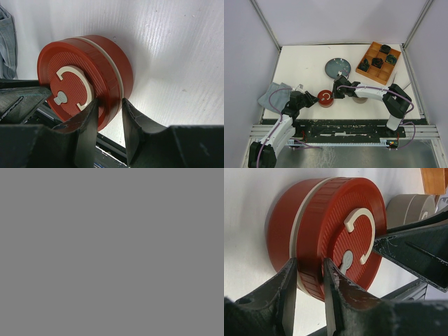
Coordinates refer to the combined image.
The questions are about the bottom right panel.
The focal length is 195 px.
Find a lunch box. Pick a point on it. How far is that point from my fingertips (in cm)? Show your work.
Where the fingertips would meet: pixel (309, 260), depth ~ 14.9 cm
Lunch box: pixel (325, 218), depth ~ 13.4 cm
Forward = object depth - fingertip depth = 13.4 - 14.9 = -1.5 cm
Right of the fingertips ~ 1.1 cm
Down from the fingertips ~ -3.1 cm
Distance = sqrt(forward**2 + right**2 + down**2) = sqrt((-1.5)**2 + 1.1**2 + (-3.1)**2) = 3.6 cm
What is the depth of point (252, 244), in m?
0.169
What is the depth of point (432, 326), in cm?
3.1
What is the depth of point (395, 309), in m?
0.033
